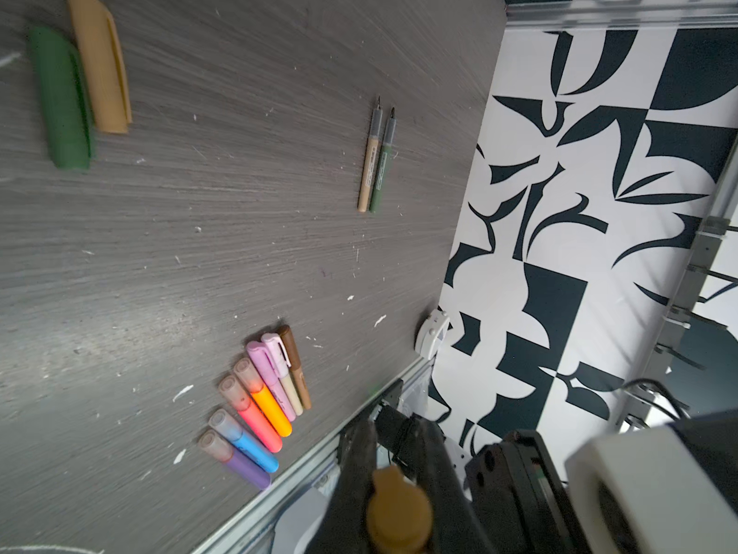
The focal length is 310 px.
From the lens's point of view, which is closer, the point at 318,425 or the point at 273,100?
the point at 273,100

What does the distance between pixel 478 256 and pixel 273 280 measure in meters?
0.583

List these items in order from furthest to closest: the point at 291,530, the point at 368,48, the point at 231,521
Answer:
the point at 291,530, the point at 231,521, the point at 368,48

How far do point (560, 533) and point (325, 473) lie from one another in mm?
462

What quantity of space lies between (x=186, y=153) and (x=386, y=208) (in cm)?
26.9

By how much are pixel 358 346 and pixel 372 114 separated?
0.310 m

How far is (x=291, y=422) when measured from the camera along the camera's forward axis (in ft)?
1.342

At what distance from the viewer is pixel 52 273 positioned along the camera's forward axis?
185 mm

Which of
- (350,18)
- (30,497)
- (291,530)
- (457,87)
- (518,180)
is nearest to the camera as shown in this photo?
(30,497)

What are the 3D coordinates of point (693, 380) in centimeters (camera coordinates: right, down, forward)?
(61.3, 18.4, 54.7)

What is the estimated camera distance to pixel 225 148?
0.771 feet

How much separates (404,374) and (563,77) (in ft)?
2.253

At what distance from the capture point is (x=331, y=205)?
34.7cm

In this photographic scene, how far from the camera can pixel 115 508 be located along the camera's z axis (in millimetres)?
259

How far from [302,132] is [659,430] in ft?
0.970

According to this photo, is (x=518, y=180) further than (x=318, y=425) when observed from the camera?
Yes

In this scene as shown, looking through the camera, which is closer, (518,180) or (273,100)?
(273,100)

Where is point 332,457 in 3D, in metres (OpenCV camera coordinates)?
(-0.057, 0.273, 0.527)

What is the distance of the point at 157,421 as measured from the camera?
0.263 m

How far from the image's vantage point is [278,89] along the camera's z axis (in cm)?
25.3

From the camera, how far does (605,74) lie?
0.569 m

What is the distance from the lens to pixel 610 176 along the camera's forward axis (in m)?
0.587

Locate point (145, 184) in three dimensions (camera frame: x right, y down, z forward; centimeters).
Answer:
(-13.8, -5.4, 20.4)
